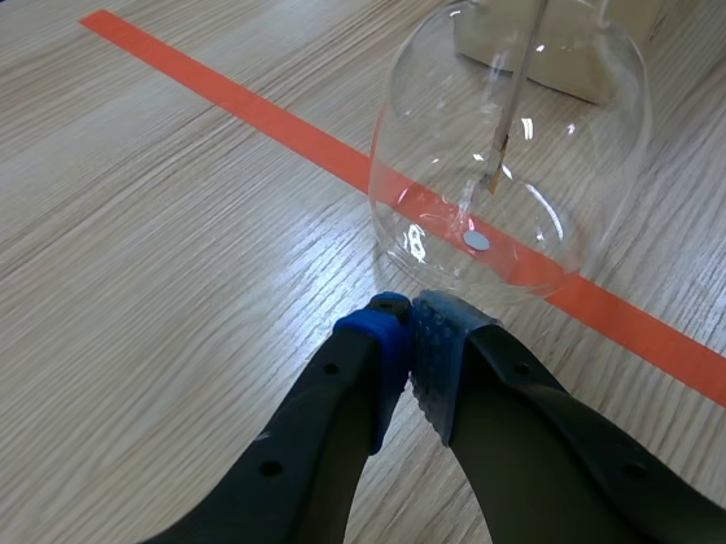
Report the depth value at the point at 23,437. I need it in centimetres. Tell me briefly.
17.5 cm.

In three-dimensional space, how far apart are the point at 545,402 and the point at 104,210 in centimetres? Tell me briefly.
roughly 22.0 cm

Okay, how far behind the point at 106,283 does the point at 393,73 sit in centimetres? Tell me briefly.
7.5 cm, approximately.

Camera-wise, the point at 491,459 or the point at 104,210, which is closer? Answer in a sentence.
The point at 491,459 is closer.

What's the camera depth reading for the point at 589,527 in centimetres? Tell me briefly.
Roughly 6.5 cm from the viewpoint.

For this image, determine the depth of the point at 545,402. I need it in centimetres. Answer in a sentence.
I'd estimate 7.9 cm.

